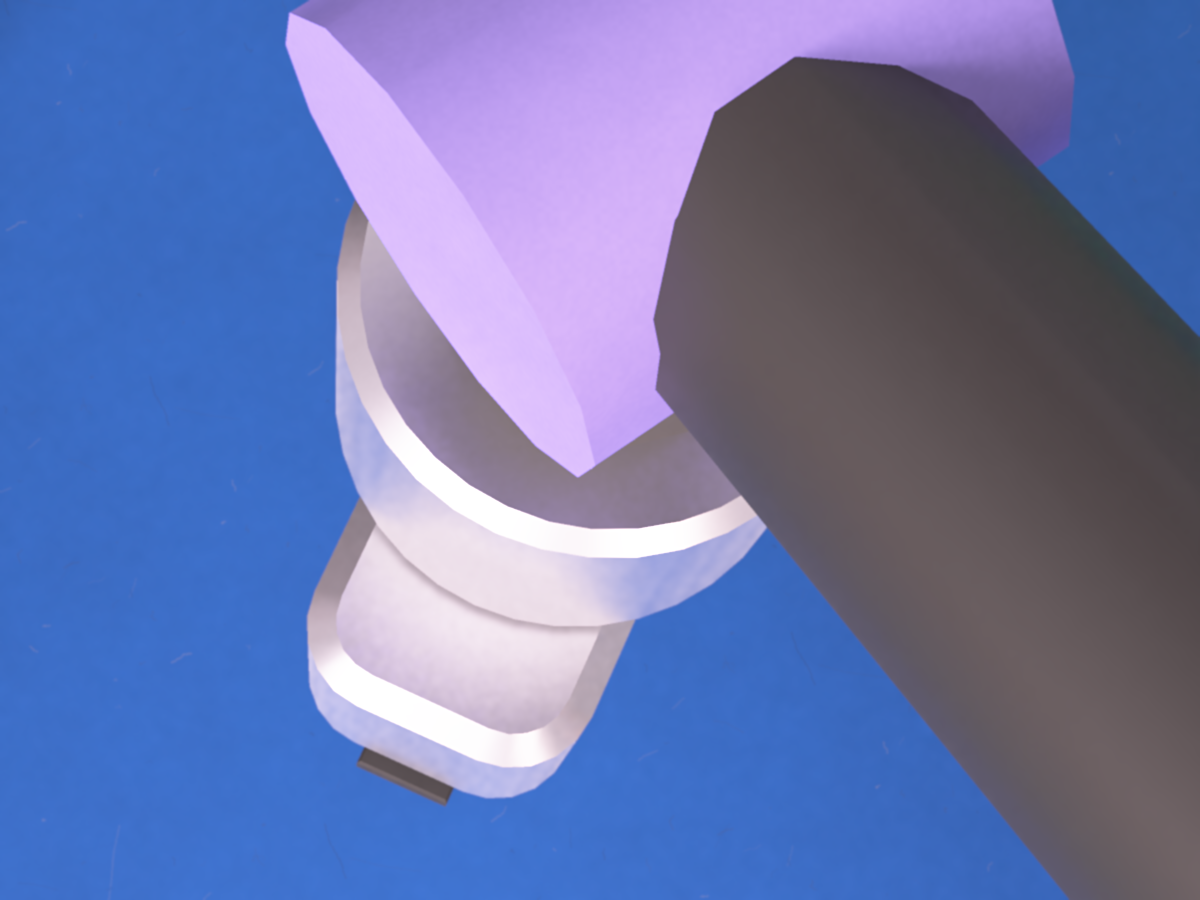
What's the z-distance of the spot at pixel (x=1094, y=208) from the camera? Use m.
1.43 metres.
The spot at pixel (x=1067, y=34) is how far from the camera? Use m.
1.46 metres.
does the spot at pixel (x=1155, y=610) sit closer to the lens than the spot at pixel (x=266, y=740) does
Yes.
Between the spot at pixel (x=1048, y=519) and the spot at pixel (x=78, y=691), which is at greater depth?
The spot at pixel (x=78, y=691).
Depth to the spot at pixel (x=898, y=236), please. Use m.
0.25 metres.
How far off is the spot at pixel (x=1067, y=34) from the spot at pixel (x=898, y=236)? Use m.
1.24 metres.
What distance separates the spot at pixel (x=1155, y=610) from the spot at pixel (x=266, y=740)? Use m.
1.14 metres.
